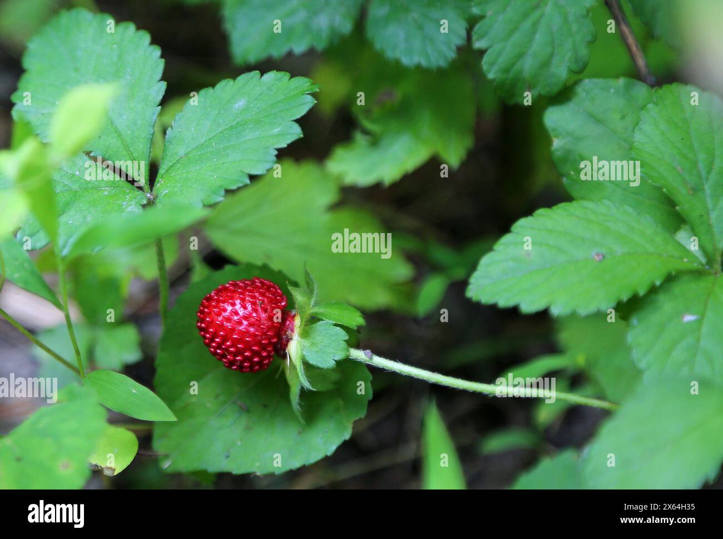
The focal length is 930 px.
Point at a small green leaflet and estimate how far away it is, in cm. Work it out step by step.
Pixel: (578, 259)
Edge pixels: (471, 278), (679, 243)
Size in pixels = sqrt((679 - 471)^2 + (278 - 243)^2) = 211 px
Real size ≈ 2.7 cm
Depth = focal length * real size / size in pixels = 930 * 2.7 / 211 = 11.9 cm
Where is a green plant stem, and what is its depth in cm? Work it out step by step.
Pixel: (466, 382)
Edge pixels: (349, 356), (614, 409)
Size in pixels = sqrt((614 - 349)^2 + (409 - 356)^2) = 270 px
Real size ≈ 3.4 cm
Depth = focal length * real size / size in pixels = 930 * 3.4 / 270 = 11.7 cm
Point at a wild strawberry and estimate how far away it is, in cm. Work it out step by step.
Pixel: (244, 324)
Edge pixels: (236, 370), (253, 277)
Size in pixels = sqrt((253 - 236)^2 + (370 - 277)^2) = 95 px
Real size ≈ 1.2 cm
Depth = focal length * real size / size in pixels = 930 * 1.2 / 95 = 11.7 cm
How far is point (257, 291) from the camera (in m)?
0.12
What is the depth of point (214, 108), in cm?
12.4
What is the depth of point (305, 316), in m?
0.12
